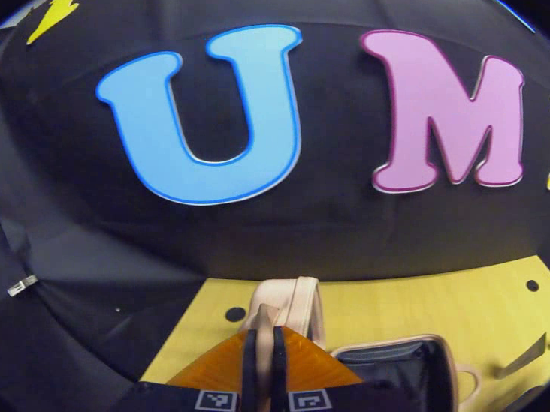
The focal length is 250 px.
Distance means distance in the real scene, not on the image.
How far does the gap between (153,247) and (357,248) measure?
1.555 feet

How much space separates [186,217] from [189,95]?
260 mm

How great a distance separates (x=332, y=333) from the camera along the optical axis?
1.497 ft

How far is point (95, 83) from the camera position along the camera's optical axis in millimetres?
283

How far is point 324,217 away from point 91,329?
718 mm

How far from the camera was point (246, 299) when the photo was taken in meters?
0.576

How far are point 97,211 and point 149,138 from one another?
278 millimetres

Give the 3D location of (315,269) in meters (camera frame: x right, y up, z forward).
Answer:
(0.096, -0.170, 0.542)

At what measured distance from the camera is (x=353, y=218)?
424mm

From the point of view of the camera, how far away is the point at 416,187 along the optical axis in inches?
14.34

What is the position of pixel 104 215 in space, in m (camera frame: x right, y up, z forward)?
(-0.401, -0.019, 0.463)

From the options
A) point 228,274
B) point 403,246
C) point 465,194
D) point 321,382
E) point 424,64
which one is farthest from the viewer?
point 228,274

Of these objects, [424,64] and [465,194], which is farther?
[465,194]

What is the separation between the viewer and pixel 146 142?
347 mm

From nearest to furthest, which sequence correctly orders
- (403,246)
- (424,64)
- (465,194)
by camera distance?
(424,64), (465,194), (403,246)

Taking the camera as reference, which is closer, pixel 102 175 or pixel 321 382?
pixel 321 382

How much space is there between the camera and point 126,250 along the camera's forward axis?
1.760ft

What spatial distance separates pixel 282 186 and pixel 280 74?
0.200 meters

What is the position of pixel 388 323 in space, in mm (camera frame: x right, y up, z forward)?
(268, -304, 449)

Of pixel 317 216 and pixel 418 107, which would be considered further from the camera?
pixel 317 216

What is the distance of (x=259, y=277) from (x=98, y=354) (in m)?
0.583

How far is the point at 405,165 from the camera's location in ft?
1.142

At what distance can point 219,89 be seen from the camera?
0.308 metres
